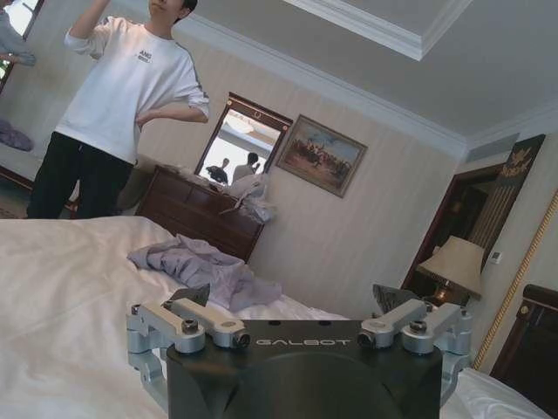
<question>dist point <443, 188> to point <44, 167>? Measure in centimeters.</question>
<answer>346.9cm</answer>
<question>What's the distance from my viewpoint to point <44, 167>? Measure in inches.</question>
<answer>59.5in</answer>
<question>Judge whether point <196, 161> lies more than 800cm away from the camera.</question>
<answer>no</answer>
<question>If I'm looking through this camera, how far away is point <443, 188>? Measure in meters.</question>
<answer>3.568m</answer>
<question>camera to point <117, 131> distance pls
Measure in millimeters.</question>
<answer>1506mm</answer>
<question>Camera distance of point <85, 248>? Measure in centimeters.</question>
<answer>101.0cm</answer>
